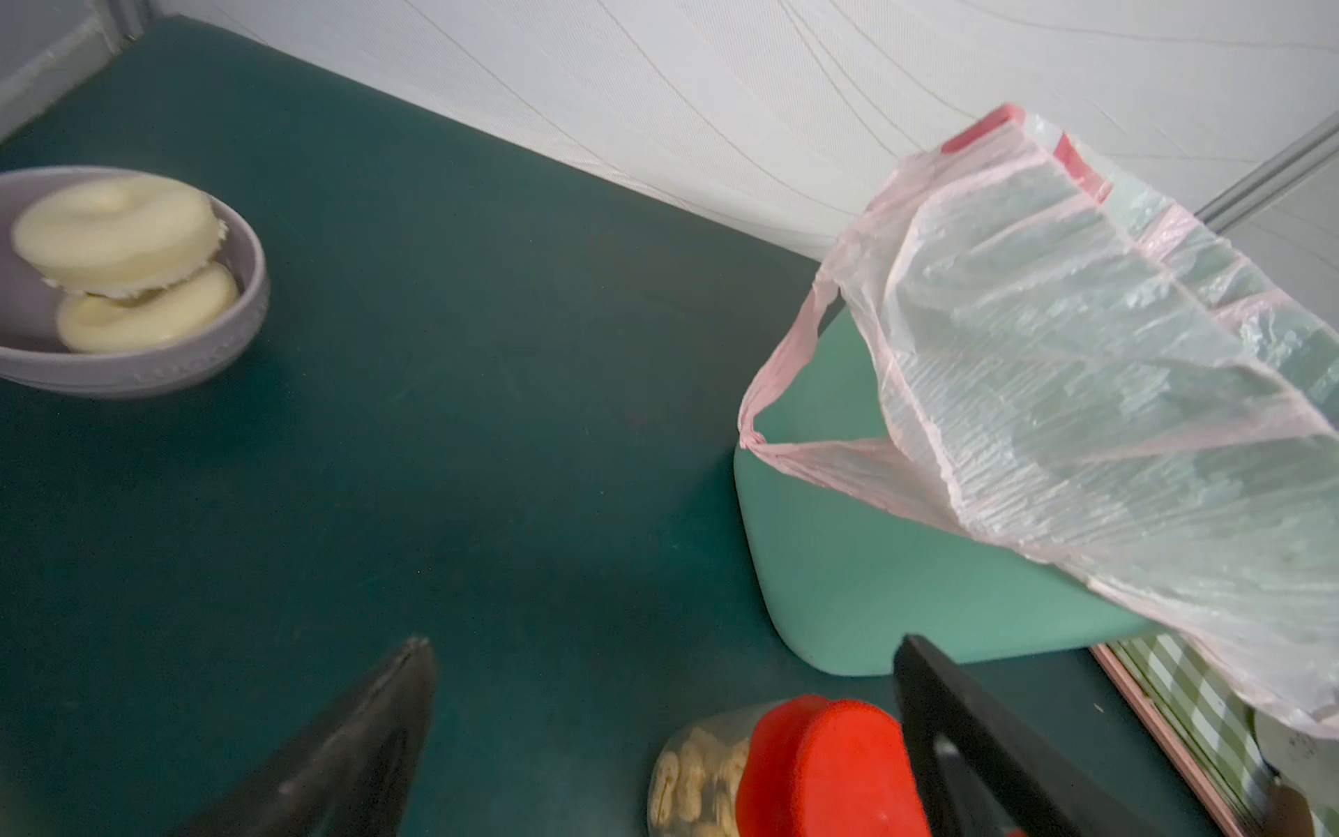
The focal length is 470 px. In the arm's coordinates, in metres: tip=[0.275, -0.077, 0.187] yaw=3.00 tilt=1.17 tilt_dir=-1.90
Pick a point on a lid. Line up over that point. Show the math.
Lid: at (830, 782)
Going straight down, the gripper lands at: (510, 742)
Error right in the image ~ 0.080 m
Error up in the image ~ -0.017 m
Image right, in the arm's axes = (cos(yaw), sin(yaw)) = (cos(3.00), sin(3.00)) = (-0.990, 0.141)
Image up, in the arm's axes = (-sin(yaw), cos(yaw)) = (-0.141, -0.990)
Move = error right * image right + error up * image up = 0.080 * (-0.990, 0.141) + (-0.017) * (-0.141, -0.990) = (-0.077, 0.028) m
New position = tip + move = (0.275, -0.077) + (-0.077, 0.028) = (0.198, -0.049) m
Distance to move = sqrt((-0.077)**2 + 0.028**2) = 0.082 m
Lined up already (within 0.02 m)? 0.082 >= 0.02, so no
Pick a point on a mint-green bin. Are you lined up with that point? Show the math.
Mint-green bin: at (862, 577)
Going straight down, the gripper lands at: (510, 742)
Error right in the image ~ 0.150 m
Error up in the image ~ 0.064 m
Image right, in the arm's axes = (cos(yaw), sin(yaw)) = (cos(3.00), sin(3.00)) = (-0.990, 0.141)
Image up, in the arm's axes = (-sin(yaw), cos(yaw)) = (-0.141, -0.990)
Move = error right * image right + error up * image up = 0.150 * (-0.990, 0.141) + 0.064 * (-0.141, -0.990) = (-0.158, -0.042) m
New position = tip + move = (0.275, -0.077) + (-0.158, -0.042) = (0.117, -0.119) m
Distance to move = sqrt((-0.158)**2 + (-0.042)**2) = 0.163 m
Lined up (within 0.02 m)? 0.163 >= 0.02, so no
